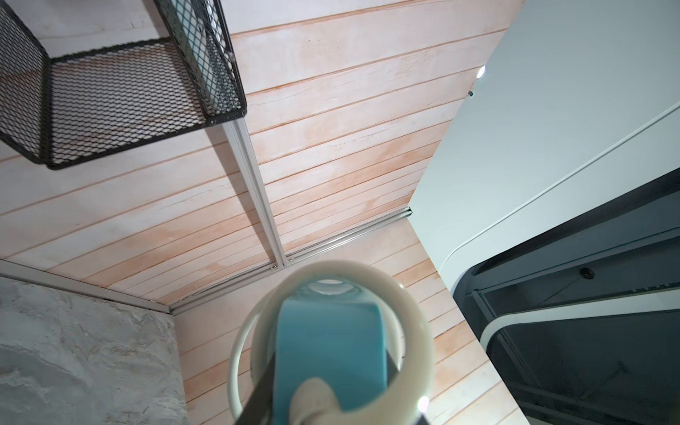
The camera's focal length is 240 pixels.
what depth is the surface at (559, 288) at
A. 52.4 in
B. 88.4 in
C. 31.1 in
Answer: B
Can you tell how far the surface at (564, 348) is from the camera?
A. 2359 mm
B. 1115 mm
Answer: A
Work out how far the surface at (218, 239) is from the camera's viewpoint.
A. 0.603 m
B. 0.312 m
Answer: A
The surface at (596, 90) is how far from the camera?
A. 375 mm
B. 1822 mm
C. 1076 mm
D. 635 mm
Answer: C
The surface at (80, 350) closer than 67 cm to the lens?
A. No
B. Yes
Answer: B
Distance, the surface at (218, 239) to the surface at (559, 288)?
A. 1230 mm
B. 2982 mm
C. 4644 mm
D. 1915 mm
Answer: B
